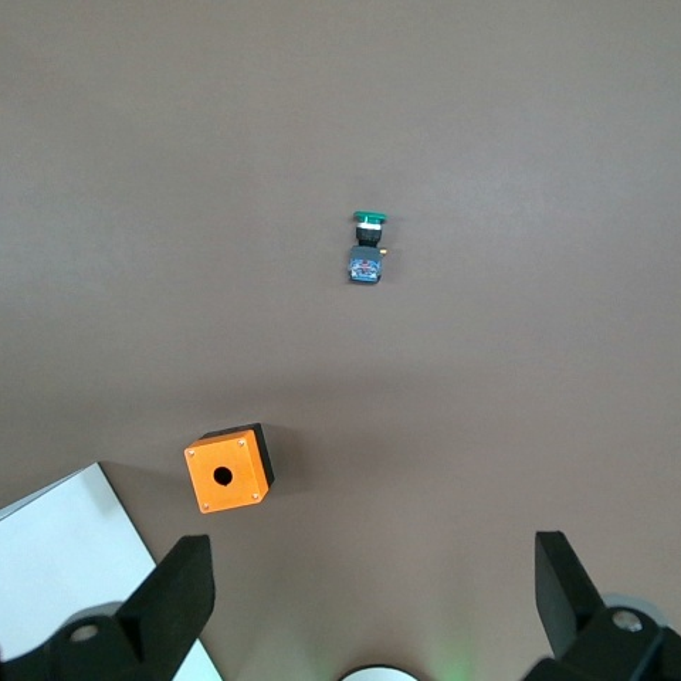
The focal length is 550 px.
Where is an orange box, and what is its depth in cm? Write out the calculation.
Pixel: (229, 464)
Edge pixels: (191, 478), (269, 459)
Span in the image = √((269 − 191)² + (478 − 459)²) = 80 px
Real span ≈ 8.7 cm
Distance from the camera = focal length × real span ÷ span in the image = 550 × 8.7 ÷ 80 = 59.8 cm
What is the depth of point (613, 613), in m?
0.11
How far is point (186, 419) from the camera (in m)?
0.67
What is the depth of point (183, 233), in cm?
64.2
